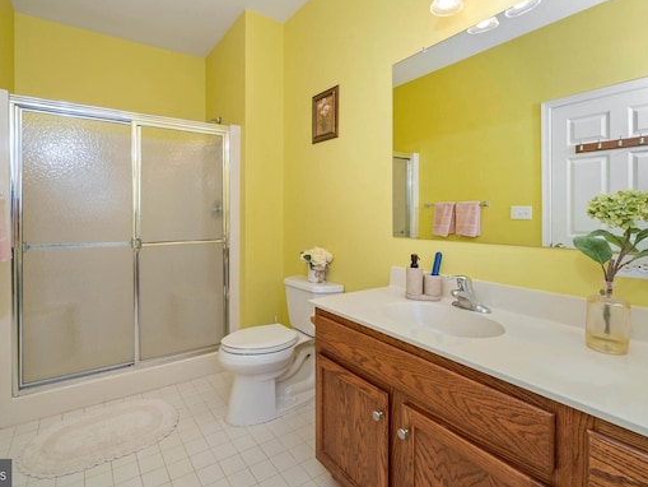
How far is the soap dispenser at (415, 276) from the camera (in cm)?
140.2
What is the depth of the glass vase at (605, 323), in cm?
84.0
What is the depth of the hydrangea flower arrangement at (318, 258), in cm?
203.9
